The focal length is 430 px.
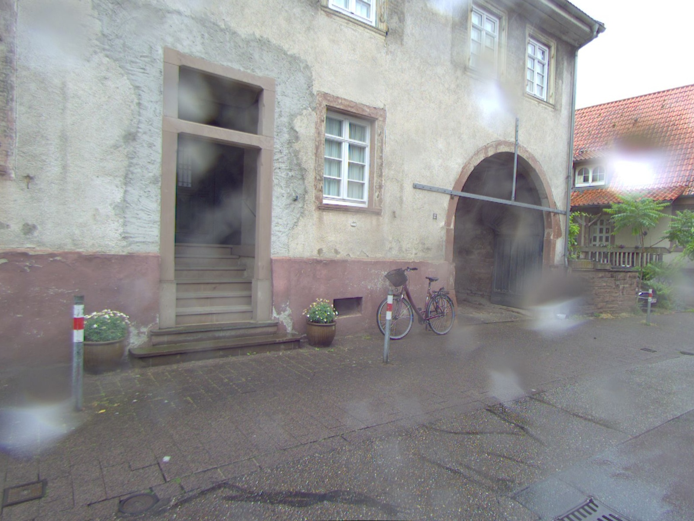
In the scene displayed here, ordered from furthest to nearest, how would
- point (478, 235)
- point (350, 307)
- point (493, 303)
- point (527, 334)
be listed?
point (478, 235), point (493, 303), point (527, 334), point (350, 307)

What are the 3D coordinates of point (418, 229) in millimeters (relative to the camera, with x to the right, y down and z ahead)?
(1357, -571, 7975)

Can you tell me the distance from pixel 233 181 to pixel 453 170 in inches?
167

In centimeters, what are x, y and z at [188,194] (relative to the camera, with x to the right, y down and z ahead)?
(-271, -108, 745)

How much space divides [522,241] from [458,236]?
2.30m

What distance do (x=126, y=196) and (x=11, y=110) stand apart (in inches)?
50.8

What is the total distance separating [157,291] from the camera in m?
5.43

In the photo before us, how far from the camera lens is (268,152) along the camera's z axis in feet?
20.5

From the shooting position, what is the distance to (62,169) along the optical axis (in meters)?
4.85

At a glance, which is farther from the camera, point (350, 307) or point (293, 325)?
point (350, 307)

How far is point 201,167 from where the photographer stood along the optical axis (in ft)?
24.7

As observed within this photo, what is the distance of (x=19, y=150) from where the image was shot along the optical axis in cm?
460

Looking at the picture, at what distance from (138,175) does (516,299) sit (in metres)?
9.53

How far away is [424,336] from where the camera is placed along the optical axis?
750 centimetres

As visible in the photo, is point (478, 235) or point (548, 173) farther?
point (478, 235)

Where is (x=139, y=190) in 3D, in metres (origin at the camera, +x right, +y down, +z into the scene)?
(-2.50, -0.82, 5.29)

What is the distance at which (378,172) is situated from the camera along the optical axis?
7323 mm

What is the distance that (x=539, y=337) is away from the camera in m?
7.60

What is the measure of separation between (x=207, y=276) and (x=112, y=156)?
212 cm

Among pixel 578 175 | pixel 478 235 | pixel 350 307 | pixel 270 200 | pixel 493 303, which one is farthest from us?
pixel 578 175

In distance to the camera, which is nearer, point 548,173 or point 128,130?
point 128,130

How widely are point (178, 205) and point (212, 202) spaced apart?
0.55 meters

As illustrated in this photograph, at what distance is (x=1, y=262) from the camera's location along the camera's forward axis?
4.53m
